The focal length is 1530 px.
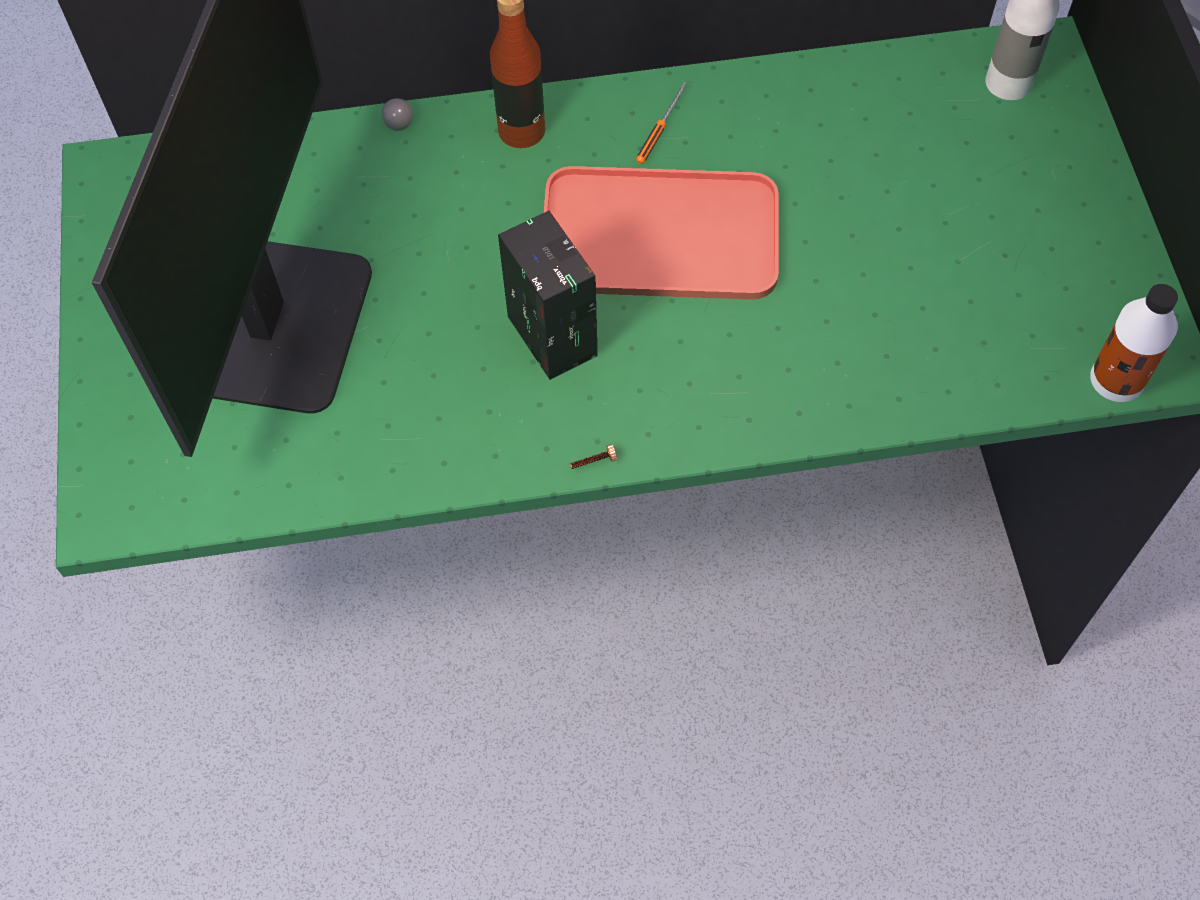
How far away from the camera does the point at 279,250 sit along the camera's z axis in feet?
6.043

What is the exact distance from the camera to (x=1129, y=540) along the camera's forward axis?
207.2 centimetres

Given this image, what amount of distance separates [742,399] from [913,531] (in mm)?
942

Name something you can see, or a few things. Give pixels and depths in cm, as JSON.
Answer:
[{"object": "screwdriver", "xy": [657, 131], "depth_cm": 191.8}, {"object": "bolt", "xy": [596, 457], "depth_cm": 170.1}]

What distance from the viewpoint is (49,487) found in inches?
104.47

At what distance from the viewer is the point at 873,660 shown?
2.485 metres

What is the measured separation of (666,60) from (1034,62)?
0.636m

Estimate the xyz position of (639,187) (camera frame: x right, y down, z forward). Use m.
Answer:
(0.049, -0.324, 1.888)

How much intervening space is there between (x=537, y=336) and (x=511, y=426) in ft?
0.350

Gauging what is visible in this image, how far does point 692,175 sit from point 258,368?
577 millimetres

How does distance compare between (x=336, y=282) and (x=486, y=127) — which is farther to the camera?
(x=486, y=127)

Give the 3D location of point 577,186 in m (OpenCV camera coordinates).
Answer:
(-0.028, -0.325, 1.890)

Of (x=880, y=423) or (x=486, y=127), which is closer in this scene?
(x=880, y=423)

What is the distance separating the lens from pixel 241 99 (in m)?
1.542

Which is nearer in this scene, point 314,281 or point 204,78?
point 204,78

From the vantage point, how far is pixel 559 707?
2454mm

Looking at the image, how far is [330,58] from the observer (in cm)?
222.9

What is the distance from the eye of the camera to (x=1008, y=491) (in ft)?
8.357
